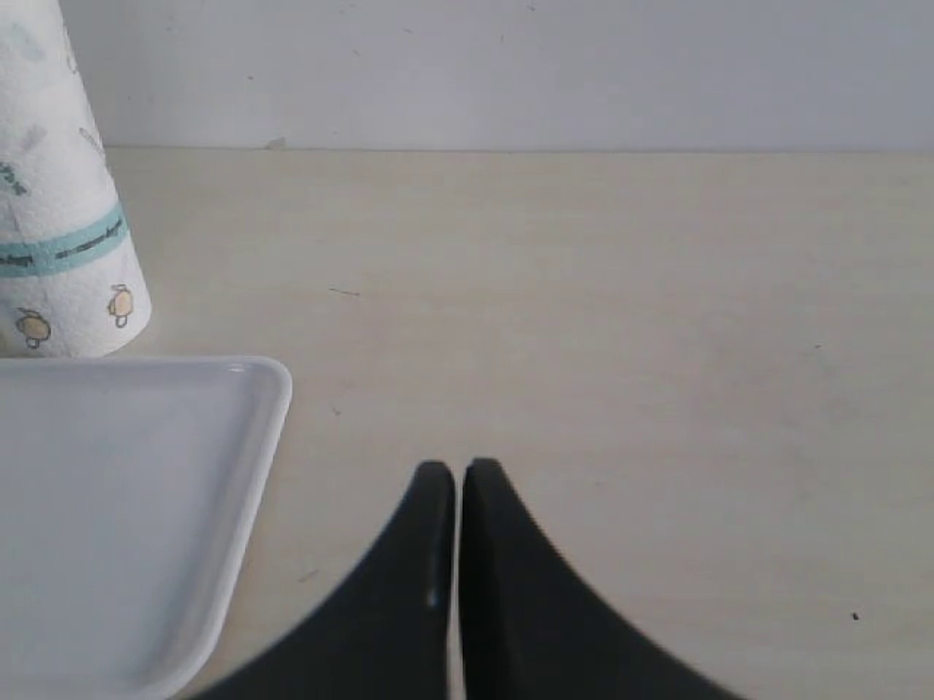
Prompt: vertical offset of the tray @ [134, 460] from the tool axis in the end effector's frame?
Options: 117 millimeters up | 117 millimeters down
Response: 117 millimeters down

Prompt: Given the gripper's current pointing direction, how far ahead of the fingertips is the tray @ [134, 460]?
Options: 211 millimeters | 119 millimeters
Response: 211 millimeters

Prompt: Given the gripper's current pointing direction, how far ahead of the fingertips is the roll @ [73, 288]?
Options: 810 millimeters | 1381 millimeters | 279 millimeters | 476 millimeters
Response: 279 millimeters

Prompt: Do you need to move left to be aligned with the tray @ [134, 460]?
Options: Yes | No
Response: Yes

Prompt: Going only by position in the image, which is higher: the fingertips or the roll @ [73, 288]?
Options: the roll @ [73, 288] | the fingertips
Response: the roll @ [73, 288]

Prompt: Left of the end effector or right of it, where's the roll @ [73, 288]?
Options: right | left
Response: left

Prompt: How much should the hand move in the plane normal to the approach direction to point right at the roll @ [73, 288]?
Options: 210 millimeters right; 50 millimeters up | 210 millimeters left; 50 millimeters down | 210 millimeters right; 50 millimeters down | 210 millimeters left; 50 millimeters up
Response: 210 millimeters left; 50 millimeters down

